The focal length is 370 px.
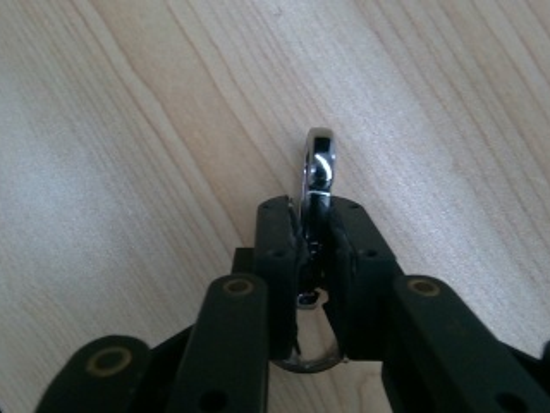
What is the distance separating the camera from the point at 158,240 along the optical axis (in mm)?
112

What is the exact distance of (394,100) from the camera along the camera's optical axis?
0.112 metres

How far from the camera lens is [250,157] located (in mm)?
112

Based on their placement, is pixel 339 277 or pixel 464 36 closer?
pixel 339 277

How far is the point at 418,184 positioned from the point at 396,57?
3.9cm

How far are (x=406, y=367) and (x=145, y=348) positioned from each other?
0.044 meters

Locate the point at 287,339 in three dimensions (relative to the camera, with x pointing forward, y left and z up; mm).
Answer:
(74, -3, -26)

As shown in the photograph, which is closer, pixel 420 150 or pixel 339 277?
pixel 339 277

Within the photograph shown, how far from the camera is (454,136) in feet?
0.367

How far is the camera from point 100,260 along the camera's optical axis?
0.369 feet

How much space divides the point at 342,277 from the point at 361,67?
6.7 cm

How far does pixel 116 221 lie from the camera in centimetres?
11.2

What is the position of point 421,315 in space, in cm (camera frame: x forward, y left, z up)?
(6.1, -2.4, -1.8)

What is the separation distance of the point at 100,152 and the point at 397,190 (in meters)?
0.090

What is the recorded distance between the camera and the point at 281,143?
0.368 feet

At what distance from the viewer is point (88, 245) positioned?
4.43 inches

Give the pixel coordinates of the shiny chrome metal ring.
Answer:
[320,169]
